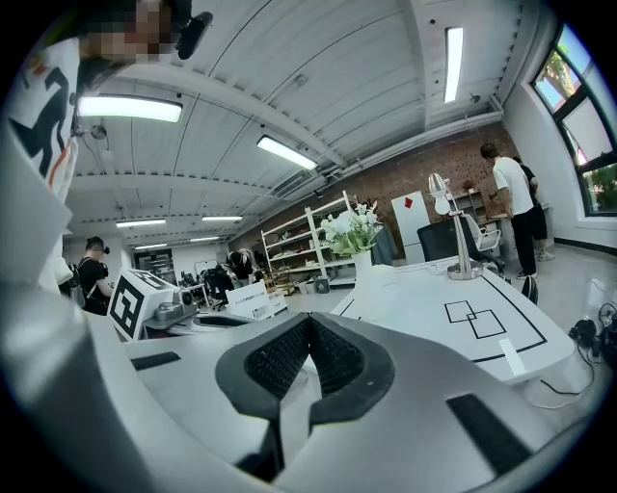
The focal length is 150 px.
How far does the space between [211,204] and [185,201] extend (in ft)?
2.412

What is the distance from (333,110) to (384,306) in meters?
2.456

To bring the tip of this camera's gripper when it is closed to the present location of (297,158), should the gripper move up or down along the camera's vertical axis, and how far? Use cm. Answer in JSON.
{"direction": "up", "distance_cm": 138.8}

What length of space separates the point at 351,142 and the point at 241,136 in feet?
6.683

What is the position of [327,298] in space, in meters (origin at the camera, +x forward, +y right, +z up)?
(2.707, 0.317, -1.125)

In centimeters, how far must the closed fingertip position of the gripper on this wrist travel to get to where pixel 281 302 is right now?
278.0

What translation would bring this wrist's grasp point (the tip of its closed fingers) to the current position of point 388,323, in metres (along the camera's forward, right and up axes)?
(0.234, 0.217, -0.171)

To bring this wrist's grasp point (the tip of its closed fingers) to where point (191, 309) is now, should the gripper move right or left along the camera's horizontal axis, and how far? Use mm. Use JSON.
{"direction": "left", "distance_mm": 157}

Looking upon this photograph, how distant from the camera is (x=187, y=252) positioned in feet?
13.580

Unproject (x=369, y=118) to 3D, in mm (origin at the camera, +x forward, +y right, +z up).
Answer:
(1931, 988, 2059)

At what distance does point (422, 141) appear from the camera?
2.059 meters

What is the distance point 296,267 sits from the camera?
166.93 inches

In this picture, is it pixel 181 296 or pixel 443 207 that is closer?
pixel 181 296

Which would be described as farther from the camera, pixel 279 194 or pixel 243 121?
pixel 279 194

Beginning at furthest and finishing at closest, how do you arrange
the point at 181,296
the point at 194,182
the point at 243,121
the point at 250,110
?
the point at 194,182, the point at 243,121, the point at 250,110, the point at 181,296

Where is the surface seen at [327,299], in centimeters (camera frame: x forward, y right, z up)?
(265.1, 31.1, -112.2)

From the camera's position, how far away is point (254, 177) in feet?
9.872

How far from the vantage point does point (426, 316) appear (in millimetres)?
299

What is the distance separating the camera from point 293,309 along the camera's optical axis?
2555 mm

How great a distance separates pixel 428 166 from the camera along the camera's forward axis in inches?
88.57

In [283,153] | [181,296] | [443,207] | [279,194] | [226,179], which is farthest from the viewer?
[279,194]

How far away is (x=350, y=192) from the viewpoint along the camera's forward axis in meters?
3.325

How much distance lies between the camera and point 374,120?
1960 mm

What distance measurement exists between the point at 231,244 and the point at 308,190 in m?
3.878

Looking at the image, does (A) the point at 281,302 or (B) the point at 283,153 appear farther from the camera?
(A) the point at 281,302

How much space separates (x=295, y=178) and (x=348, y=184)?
1.270 metres

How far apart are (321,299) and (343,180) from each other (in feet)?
9.153
